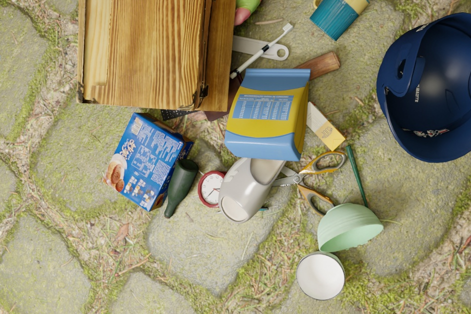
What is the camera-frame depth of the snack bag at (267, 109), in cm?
100.3
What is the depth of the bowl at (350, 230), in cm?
103.0
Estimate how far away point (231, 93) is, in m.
1.069
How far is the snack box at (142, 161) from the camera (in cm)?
116.3
